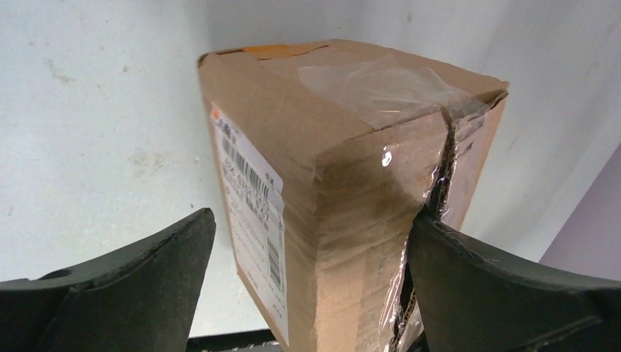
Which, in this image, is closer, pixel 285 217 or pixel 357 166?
pixel 357 166

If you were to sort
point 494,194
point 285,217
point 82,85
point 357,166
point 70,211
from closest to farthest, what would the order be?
point 357,166 → point 285,217 → point 82,85 → point 70,211 → point 494,194

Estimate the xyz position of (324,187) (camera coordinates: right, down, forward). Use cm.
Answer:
(0.4, 0.3, 9.4)

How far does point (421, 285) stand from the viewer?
123 mm

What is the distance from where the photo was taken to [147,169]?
0.207m

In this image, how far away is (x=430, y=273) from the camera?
0.373ft

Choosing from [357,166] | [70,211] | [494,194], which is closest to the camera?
[357,166]

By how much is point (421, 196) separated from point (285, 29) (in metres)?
0.149

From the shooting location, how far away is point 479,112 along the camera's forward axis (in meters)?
0.117

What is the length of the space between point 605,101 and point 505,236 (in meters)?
0.241

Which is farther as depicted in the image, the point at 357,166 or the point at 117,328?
the point at 357,166

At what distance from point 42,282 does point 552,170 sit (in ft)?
1.934

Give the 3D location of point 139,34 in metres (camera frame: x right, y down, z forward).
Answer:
(-0.094, -0.078, 0.174)

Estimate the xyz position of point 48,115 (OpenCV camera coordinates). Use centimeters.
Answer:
(-14.2, -3.3, 17.1)

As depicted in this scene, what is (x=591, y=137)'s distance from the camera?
484 mm

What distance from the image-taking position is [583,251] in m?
0.602

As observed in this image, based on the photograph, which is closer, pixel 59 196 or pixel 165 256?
pixel 165 256

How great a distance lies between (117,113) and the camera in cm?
18.5

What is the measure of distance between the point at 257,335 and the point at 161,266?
27.1 cm

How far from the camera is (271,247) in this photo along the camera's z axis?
0.140 m

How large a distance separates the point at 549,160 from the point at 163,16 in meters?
0.518

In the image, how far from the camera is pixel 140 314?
84 millimetres
